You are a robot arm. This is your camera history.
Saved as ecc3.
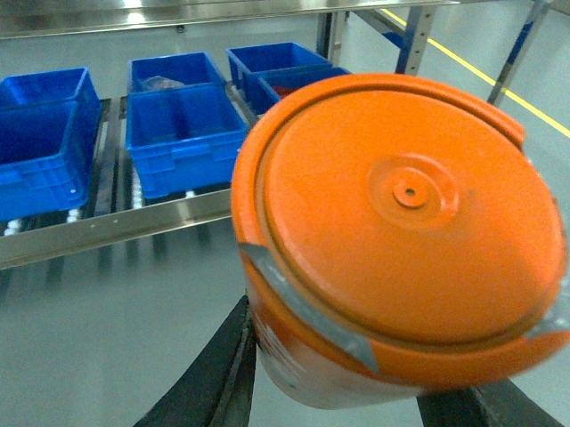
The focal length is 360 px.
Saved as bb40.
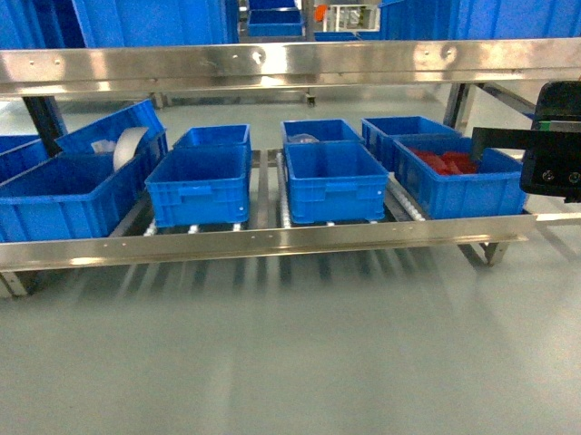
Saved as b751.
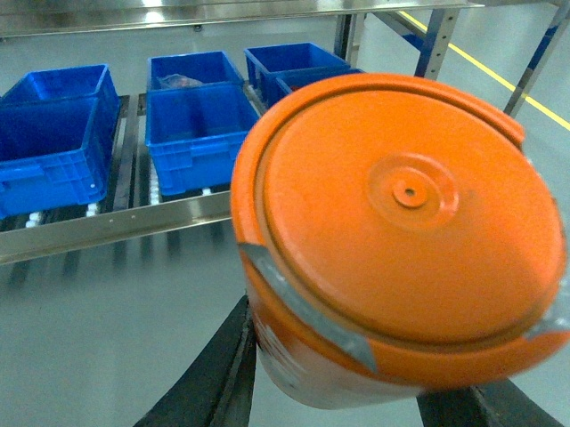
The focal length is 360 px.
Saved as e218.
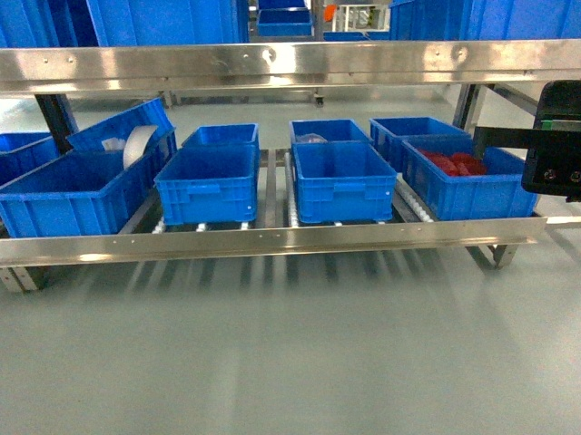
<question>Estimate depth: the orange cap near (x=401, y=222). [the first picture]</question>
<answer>Looks like 6.7 centimeters.</answer>
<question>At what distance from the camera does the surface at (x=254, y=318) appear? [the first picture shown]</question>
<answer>Roughly 8.0 centimeters from the viewpoint.</answer>
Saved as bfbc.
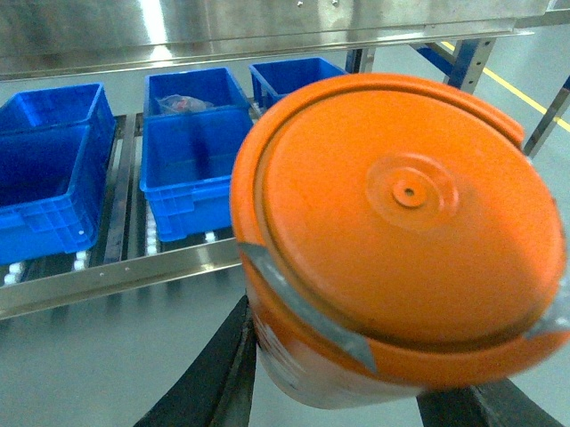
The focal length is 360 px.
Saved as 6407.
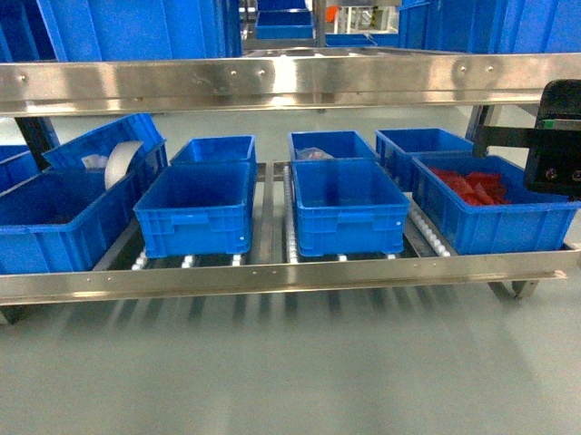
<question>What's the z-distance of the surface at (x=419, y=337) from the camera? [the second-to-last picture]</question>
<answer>Roughly 6.5 centimeters from the viewpoint.</answer>
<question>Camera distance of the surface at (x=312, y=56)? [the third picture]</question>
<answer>I'd estimate 171.7 centimeters.</answer>
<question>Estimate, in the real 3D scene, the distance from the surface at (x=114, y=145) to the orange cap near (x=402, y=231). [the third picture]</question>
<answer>Straight line: 143.4 centimeters.</answer>
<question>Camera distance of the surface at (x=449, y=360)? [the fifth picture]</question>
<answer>It's about 6.4 centimeters away.</answer>
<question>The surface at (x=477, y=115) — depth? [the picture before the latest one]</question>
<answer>About 6.6 centimeters from the camera.</answer>
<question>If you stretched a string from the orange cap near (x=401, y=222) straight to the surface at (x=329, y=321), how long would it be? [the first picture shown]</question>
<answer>roughly 2.3 centimeters</answer>
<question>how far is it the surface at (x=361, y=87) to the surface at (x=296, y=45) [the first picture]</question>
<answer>It comes to 181.6 centimeters.</answer>
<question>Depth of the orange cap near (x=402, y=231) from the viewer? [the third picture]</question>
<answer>Roughly 6.8 centimeters from the viewpoint.</answer>
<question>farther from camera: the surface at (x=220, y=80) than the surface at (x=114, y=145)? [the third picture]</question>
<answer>Yes</answer>
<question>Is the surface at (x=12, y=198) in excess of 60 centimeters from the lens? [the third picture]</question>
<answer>Yes</answer>
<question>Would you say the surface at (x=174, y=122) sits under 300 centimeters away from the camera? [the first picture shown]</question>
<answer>Yes</answer>
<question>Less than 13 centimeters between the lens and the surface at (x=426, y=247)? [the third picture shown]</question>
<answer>Yes</answer>
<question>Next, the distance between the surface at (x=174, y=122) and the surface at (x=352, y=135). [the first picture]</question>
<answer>approx 134.6 centimeters</answer>
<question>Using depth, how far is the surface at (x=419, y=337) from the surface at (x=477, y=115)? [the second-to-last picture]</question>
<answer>Somewhere around 4.3 centimeters.</answer>
